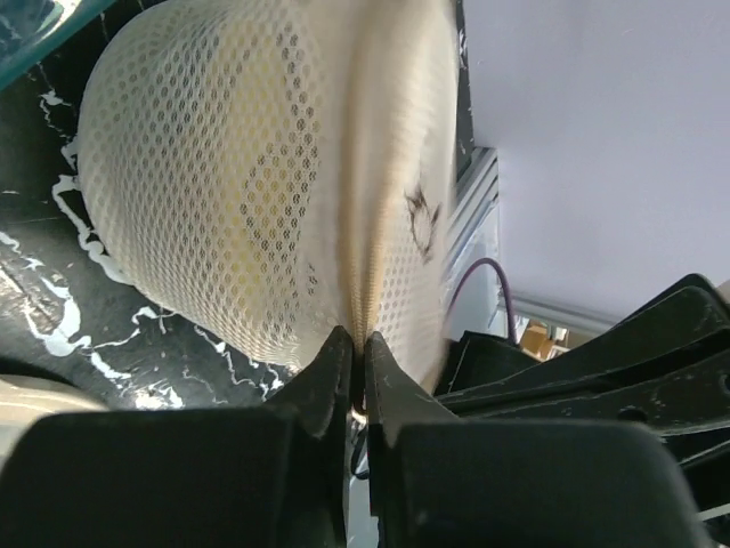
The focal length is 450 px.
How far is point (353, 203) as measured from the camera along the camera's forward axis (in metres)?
0.14

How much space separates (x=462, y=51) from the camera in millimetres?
452

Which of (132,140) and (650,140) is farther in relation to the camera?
(650,140)

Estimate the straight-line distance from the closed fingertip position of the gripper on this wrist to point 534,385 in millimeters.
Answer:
73

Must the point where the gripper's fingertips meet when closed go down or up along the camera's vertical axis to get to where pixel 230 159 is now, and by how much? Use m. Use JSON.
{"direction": "up", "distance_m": 0.058}

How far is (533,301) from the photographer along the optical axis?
771mm

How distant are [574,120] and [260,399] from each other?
1.511 ft

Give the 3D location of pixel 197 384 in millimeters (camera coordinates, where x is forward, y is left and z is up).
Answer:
(266, 101, -64)

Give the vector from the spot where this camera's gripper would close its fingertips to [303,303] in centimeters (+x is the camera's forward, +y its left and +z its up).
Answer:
(0.0, 1.9, 1.1)

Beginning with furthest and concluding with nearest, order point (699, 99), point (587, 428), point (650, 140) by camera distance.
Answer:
point (650, 140)
point (699, 99)
point (587, 428)

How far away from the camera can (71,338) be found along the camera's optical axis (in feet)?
0.65

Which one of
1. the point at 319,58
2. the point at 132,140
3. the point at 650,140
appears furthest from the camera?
the point at 650,140

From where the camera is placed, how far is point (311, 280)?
0.477 feet

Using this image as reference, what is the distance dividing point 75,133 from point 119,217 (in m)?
0.04

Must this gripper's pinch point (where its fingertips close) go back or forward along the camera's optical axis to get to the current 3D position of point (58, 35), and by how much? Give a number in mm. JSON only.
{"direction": "back", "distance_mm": 49}

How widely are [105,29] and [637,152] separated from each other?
531mm

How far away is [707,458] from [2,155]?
10.71 inches

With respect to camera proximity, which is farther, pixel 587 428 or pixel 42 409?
pixel 42 409

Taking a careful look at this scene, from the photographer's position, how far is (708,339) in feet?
0.50

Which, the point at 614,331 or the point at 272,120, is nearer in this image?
the point at 272,120

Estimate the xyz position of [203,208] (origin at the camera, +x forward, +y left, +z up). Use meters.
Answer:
(0.152, 0.056, 0.024)

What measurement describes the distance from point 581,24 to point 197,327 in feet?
1.50

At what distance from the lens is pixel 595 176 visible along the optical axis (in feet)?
1.81

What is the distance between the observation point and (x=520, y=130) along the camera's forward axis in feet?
1.83

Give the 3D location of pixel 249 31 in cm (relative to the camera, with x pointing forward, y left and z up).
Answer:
(13.3, 3.5, 7.4)

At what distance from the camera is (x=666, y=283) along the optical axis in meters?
0.61

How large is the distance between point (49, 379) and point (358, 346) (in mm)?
156
